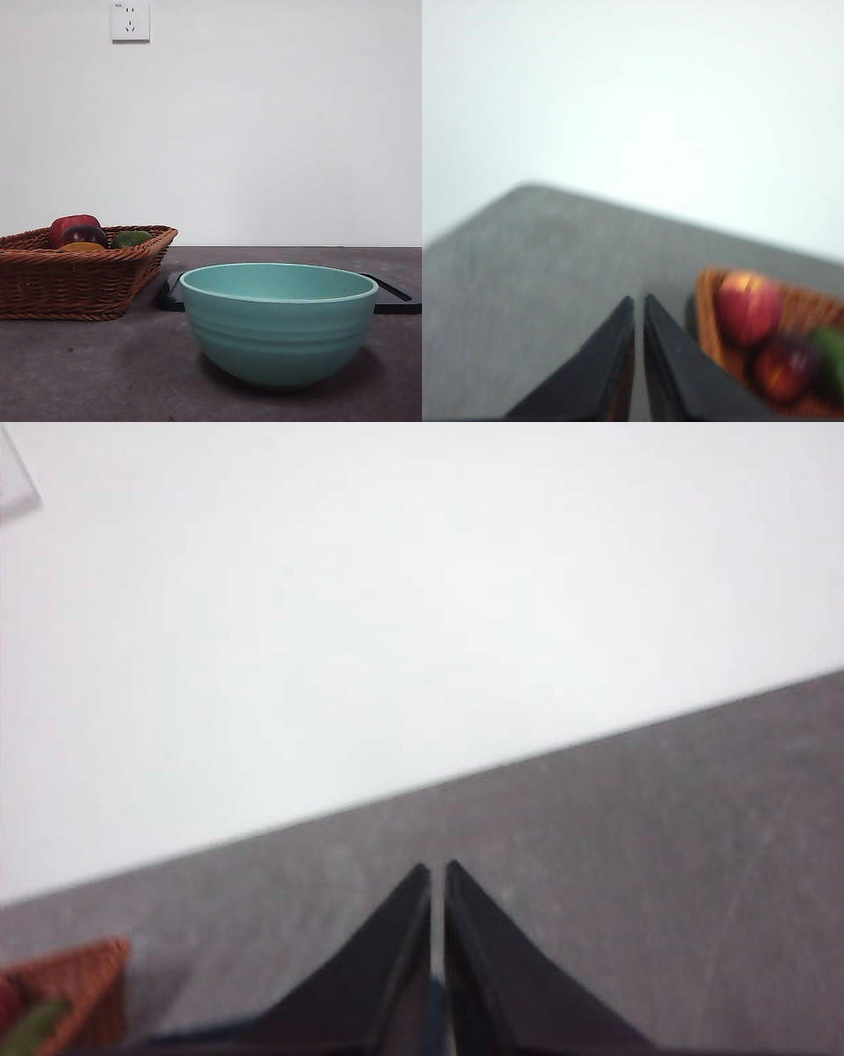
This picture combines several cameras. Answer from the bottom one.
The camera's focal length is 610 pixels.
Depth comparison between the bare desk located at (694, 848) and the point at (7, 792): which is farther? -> the point at (7, 792)
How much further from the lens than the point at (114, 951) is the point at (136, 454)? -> 16cm
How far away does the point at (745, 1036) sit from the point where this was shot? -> 33cm
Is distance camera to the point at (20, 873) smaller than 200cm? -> yes
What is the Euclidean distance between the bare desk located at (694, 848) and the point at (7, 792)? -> 86cm
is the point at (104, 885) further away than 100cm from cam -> no
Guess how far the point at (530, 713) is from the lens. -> 75cm
